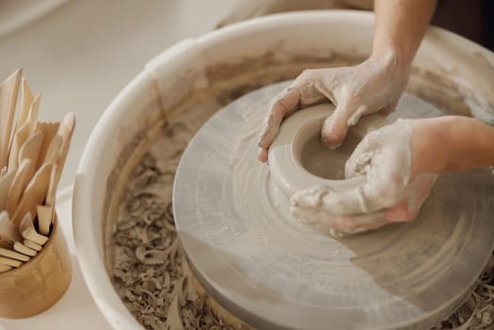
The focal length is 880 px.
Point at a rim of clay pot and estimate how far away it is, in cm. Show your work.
Position in the image: (301, 140)
Edges: (270, 173), (376, 114)
Size in the image = √((376 - 270)² + (173 - 114)²) = 121 px
Actual size ≈ 11.5 cm
Distance from the camera = focal length × actual size / size in the image = 880 × 11.5 / 121 = 83.6 cm
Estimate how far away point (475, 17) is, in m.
1.121
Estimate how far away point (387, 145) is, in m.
0.786
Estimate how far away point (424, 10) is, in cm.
94.4
